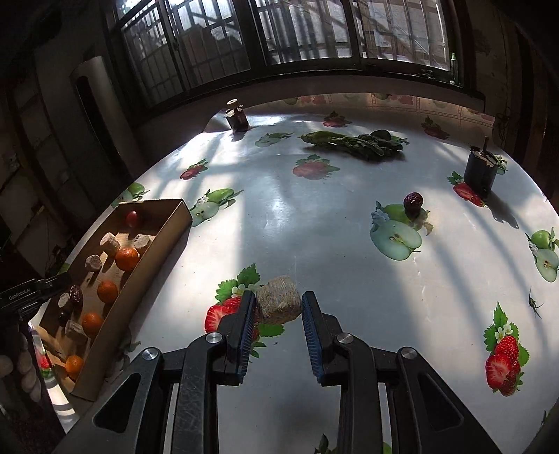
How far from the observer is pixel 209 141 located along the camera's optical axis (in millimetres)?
570

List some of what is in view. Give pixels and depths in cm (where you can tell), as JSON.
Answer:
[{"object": "small dark jar", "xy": [237, 118], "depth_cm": 55.6}, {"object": "dark cup", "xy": [481, 171]}, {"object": "box", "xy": [150, 258], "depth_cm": 22.3}, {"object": "round table", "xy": [314, 216], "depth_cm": 25.0}, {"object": "insect", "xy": [534, 302]}, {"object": "tan straw-coloured cylinder", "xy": [278, 299], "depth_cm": 11.2}]

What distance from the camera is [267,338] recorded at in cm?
16.4

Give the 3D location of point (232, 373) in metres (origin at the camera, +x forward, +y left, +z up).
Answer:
(0.064, 0.015, -0.047)

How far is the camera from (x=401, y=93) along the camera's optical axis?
77.9cm

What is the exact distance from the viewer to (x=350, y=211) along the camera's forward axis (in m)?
0.24

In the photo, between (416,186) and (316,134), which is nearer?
(416,186)

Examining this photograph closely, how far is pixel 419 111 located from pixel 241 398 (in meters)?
0.65

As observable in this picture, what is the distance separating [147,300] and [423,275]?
298 millimetres

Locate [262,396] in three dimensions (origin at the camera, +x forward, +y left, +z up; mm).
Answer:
(130, 10, -116)

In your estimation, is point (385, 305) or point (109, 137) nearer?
point (385, 305)

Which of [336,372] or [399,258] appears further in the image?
[399,258]

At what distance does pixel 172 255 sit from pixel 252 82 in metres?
1.25

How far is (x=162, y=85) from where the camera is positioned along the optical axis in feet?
4.51

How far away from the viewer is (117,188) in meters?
1.57

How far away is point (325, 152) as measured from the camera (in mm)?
363

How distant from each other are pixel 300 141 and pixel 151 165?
1983 millimetres

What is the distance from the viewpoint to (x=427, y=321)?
0.14 meters
